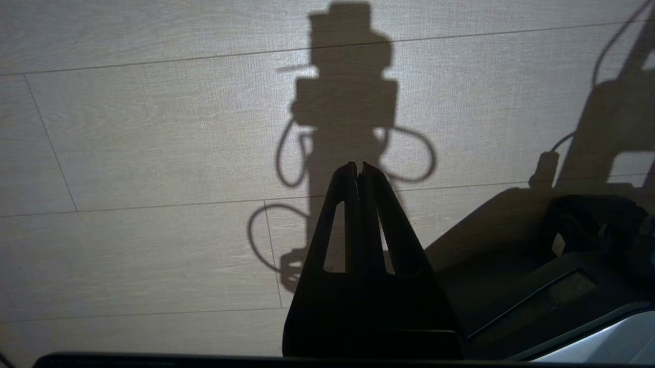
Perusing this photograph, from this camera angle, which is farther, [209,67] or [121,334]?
[121,334]

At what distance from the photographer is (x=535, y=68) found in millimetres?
415

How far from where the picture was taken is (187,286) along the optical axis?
21.35 inches

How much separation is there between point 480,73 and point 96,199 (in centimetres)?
56.4

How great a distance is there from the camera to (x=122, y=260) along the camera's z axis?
0.53 meters

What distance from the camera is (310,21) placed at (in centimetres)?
40.1

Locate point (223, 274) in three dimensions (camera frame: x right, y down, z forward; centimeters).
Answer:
(-16.7, 14.1, 53.3)

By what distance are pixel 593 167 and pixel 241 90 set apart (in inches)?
19.32

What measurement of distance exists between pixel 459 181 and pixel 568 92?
0.568 feet

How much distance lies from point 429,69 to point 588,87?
0.21 meters

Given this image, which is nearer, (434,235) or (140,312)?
(434,235)

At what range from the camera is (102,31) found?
40.9 cm

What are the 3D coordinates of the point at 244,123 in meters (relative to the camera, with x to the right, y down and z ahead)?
(-0.111, -0.084, 0.446)

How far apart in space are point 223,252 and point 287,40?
0.32 meters

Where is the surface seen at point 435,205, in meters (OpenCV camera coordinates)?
(0.155, 0.028, 0.484)

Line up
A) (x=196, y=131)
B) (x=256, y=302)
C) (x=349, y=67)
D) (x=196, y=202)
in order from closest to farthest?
(x=349, y=67) → (x=196, y=131) → (x=196, y=202) → (x=256, y=302)

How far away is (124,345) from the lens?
59.3cm

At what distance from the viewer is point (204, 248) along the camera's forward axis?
51.6 centimetres

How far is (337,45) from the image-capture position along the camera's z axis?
16.13 inches

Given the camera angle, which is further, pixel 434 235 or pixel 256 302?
pixel 256 302

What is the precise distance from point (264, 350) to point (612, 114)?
64.1 centimetres

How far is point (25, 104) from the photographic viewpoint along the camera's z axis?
0.44m

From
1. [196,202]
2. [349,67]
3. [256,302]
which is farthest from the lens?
[256,302]
